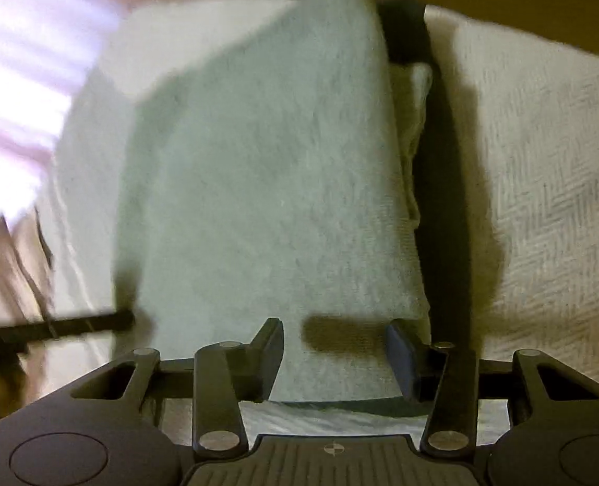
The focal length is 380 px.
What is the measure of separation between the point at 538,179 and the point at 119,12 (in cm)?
169.0

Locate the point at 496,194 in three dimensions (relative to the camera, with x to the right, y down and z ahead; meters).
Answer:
(0.116, -0.029, 0.206)

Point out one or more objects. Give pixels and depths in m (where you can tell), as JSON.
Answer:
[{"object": "pants", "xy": [257, 162]}, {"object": "ribbed cuff", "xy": [413, 109]}, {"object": "strip", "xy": [444, 188], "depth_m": 0.219}]

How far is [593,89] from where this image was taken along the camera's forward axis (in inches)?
6.98

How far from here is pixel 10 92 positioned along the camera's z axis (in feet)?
3.800

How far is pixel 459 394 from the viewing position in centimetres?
6.9

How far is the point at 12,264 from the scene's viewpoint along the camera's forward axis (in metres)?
0.742

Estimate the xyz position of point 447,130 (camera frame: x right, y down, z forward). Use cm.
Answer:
(9.5, -7.3, 22.9)

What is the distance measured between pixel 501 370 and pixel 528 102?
198mm

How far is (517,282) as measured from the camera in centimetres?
18.8

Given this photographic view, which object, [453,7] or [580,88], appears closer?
[580,88]

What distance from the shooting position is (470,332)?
0.197 metres

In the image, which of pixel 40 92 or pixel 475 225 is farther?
pixel 40 92

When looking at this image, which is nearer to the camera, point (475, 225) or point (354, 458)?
point (354, 458)

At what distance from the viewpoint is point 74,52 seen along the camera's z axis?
126.0 cm

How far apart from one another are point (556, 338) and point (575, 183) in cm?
8.7

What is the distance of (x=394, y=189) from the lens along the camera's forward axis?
0.193 meters
